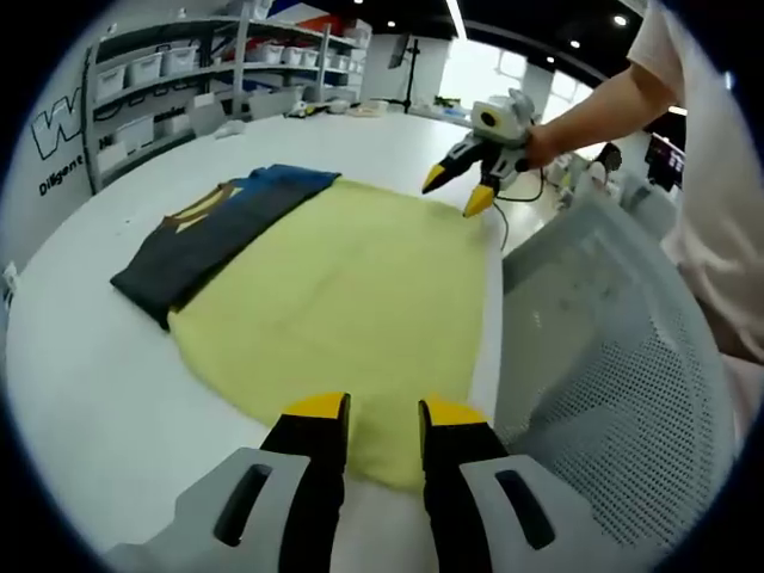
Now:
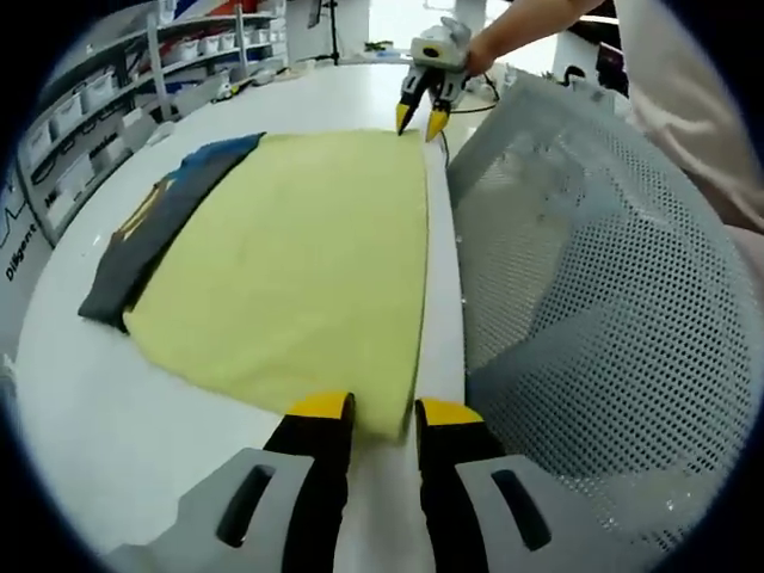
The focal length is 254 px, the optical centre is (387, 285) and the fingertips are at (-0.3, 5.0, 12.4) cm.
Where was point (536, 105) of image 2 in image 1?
[596, 223]
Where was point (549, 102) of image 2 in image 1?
[608, 222]
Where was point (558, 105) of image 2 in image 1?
[614, 228]
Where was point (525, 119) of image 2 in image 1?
[582, 234]
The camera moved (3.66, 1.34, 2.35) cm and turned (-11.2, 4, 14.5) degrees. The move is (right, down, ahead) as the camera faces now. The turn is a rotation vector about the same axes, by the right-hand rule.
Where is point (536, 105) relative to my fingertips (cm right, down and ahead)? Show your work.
Match in image 1: (596, 223)
Lens distortion: too large to triangulate
Depth: about 15.6 cm
Right of the camera: about 13.6 cm
Down from the camera: about -16.3 cm
Offset = (right, down, depth) - fingertips = (13.6, -16.3, 15.6) - (-0.3, 5.0, 12.4) = (13.9, -21.3, 3.2) cm
Would closing now pinch that exact spot? no
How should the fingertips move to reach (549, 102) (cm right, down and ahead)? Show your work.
Match in image 1: (608, 222)
Lens distortion: too large to triangulate
Depth: about 14.3 cm
Right of the camera: about 14.3 cm
Down from the camera: about -16.1 cm
Offset = (right, down, depth) - fingertips = (14.3, -16.1, 14.3) - (-0.3, 5.0, 12.4) = (14.6, -21.1, 1.9) cm
Would closing now pinch that exact spot? no
